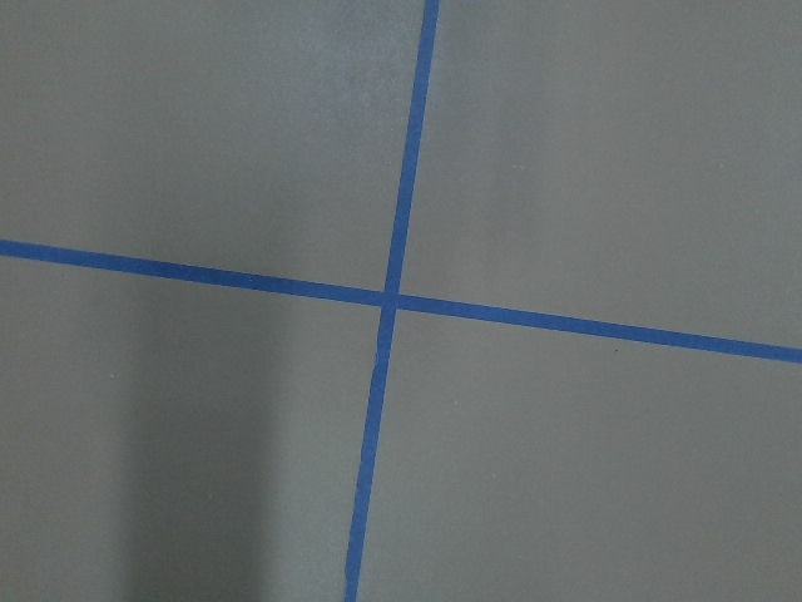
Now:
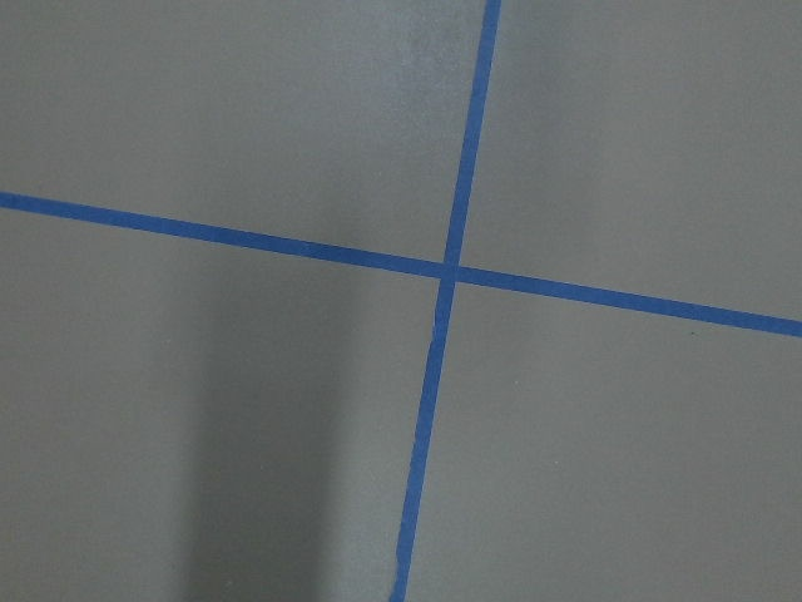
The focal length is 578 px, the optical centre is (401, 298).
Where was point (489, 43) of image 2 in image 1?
[423, 80]
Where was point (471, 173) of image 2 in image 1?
[409, 205]
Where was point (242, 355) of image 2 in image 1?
[189, 386]
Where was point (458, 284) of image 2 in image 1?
[398, 311]
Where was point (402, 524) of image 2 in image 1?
[350, 543]
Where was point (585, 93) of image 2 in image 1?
[514, 128]
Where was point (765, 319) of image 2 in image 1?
[681, 336]
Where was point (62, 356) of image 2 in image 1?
out of view
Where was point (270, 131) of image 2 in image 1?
[211, 166]
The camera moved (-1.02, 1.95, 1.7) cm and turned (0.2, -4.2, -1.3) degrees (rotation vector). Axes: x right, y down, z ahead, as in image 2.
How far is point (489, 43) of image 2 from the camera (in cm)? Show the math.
In image 1: (423, 80)
Lens distortion: small
Without the rotation = (423, 80) rotated by (-0.2, 4.2, 1.3) degrees = (471, 82)
Parallax in y = 82 - 43 = 39 px
Pixels from centre = 82 - 298 = -216 px
Depth = (focal length × move down - pixels from centre × move ahead) / parallax = (578 × 1.95 - (-216) × 1.7) / 39 = (1127.1 - (-367.2)) / 39 = 1494.3 / 39 = 38.3 cm
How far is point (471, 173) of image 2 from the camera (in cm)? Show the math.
In image 1: (409, 205)
Lens distortion: small
Without the rotation = (409, 205) rotated by (-0.2, 4.2, 1.3) degrees = (454, 207)
Parallax in y = 207 - 173 = 34 px
Pixels from centre = 207 - 298 = -91 px
Depth = (focal length × move down - pixels from centre × move ahead) / parallax = (578 × 1.95 - (-91) × 1.7) / 34 = (1127.1 - (-154.7)) / 34 = 1281.8 / 34 = 37.7 cm
